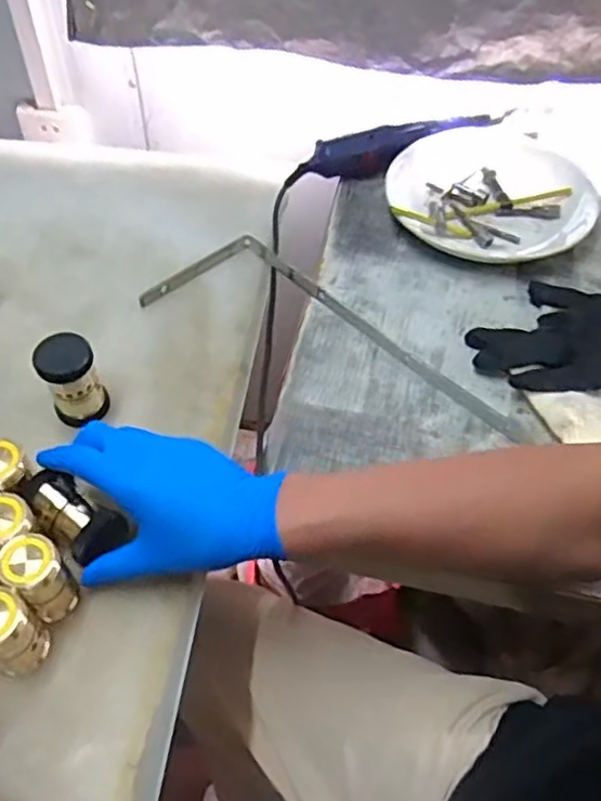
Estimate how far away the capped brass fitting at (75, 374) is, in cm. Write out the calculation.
Edge pixels: (52, 334), (95, 421)
True span ≈ 7.8 cm
Span in the image = √((95 − 52)² + (421 − 334)²) = 97 px
Focal length ≈ 690 px
Depth = focal length × true span ÷ span in the image = 690 × 7.8 ÷ 97 = 55.5 cm
